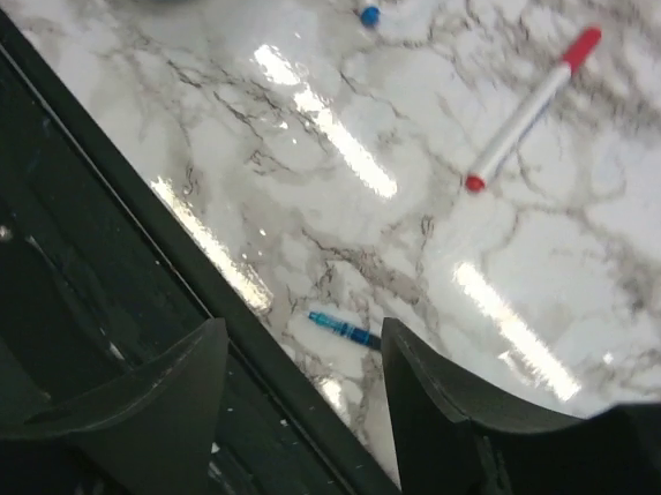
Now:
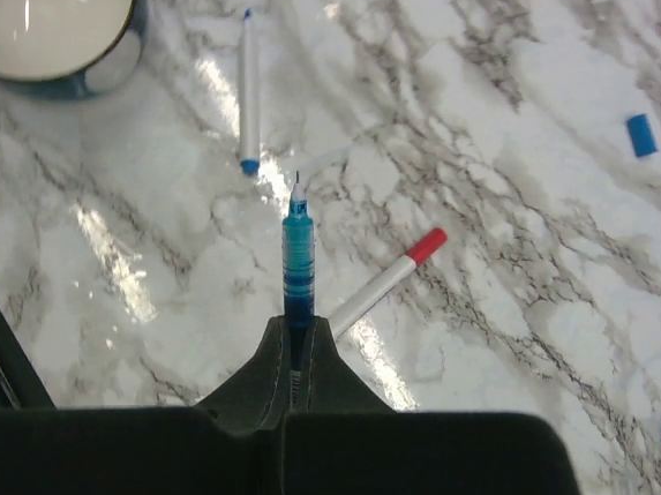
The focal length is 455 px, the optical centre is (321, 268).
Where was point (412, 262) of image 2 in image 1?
[566, 69]
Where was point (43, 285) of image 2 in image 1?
[200, 179]
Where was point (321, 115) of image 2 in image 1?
out of view
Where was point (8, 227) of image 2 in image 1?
[160, 133]
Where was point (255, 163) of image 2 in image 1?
[375, 9]
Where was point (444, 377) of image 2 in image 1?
[628, 191]
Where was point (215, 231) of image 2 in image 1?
[348, 91]
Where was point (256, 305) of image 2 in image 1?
[405, 154]
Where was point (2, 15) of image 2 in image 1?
out of view
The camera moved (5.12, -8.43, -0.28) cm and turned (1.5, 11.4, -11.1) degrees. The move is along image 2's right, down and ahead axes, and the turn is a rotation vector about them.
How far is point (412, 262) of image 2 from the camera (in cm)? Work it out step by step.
In image 1: (566, 69)
Lens distortion: small
With the camera's turn undone = (566, 69) rotated by (-1.5, -11.4, 11.1) degrees = (486, 137)
Disparity in y = 137 − 262 = -125 px
Pixels from centre = 137 − 268 = -131 px
Depth = (focal length × move down − pixels from centre × move ahead) / disparity = (455 × (-8.43) − (-131) × (-0.28)) / (-125) = (-3835.65 − 36.68) / (-125) = -3872.33 / (-125) = 31.0 cm
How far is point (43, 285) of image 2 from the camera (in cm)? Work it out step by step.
In image 1: (200, 179)
Lens distortion: small
With the camera's turn undone = (200, 179) rotated by (-1.5, -11.4, 11.1) degrees = (118, 153)
Disparity in y = 153 − 285 = -132 px
Pixels from centre = 153 − 268 = -115 px
Depth = (focal length × move down − pixels from centre × move ahead) / disparity = (455 × (-8.43) − (-115) × (-0.28)) / (-132) = (-3835.65 − 32.2) / (-132) = -3867.85 / (-132) = 29.3 cm
